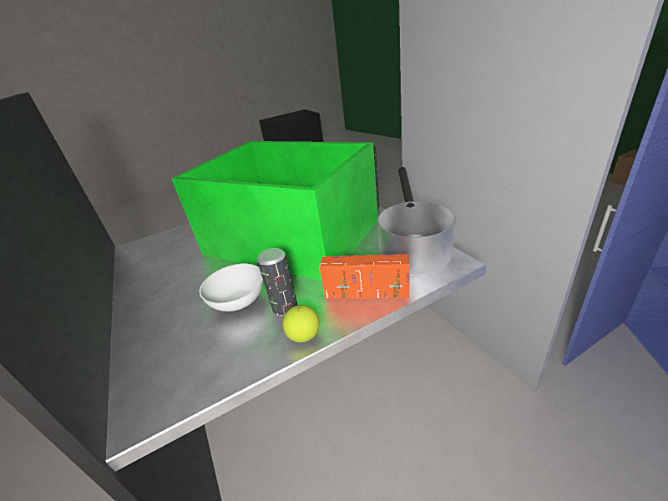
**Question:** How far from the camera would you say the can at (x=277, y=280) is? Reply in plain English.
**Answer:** The range from the camera to the can at (x=277, y=280) is 630 mm.

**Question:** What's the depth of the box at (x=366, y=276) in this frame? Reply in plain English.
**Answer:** The range from the camera to the box at (x=366, y=276) is 663 mm.

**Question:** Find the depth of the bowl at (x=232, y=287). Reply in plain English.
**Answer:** Seen from the camera, the bowl at (x=232, y=287) lies at a depth of 770 mm.

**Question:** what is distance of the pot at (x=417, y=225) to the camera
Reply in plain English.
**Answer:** The camera depth at the pot at (x=417, y=225) is 853 mm.

